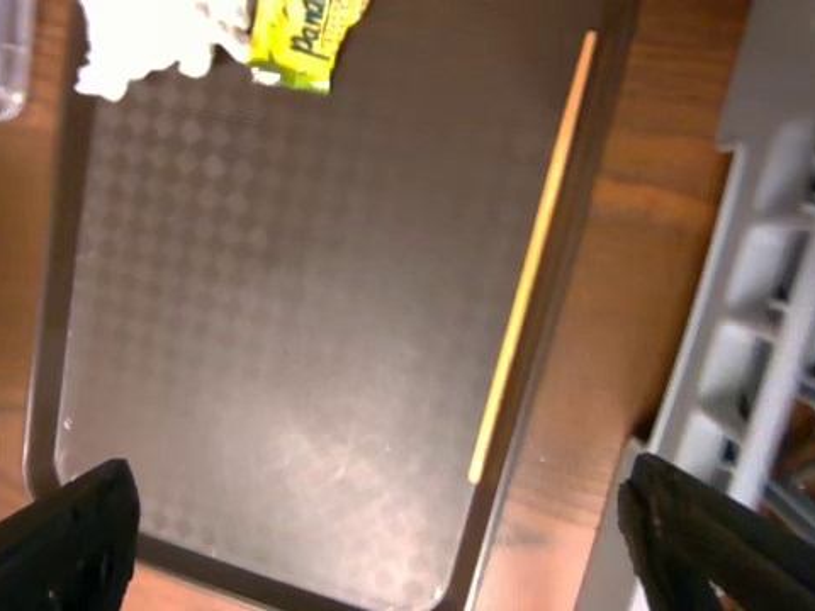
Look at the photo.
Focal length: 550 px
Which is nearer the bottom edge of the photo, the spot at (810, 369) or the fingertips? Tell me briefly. The fingertips are closer to the bottom edge than the spot at (810, 369).
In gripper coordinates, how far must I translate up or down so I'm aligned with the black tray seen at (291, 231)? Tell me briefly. Shift 0.9 in down.
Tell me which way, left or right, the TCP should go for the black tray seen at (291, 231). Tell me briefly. My answer: left.
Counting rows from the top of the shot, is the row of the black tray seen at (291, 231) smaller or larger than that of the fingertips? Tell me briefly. The row number is smaller for the black tray seen at (291, 231).
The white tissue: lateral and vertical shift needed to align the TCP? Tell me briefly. Jog 4.7 in to the left and 3.2 in up.
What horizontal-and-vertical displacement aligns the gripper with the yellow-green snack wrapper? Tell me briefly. About 1.8 in to the left and 2.9 in up.
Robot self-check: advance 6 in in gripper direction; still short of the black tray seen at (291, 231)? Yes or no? yes
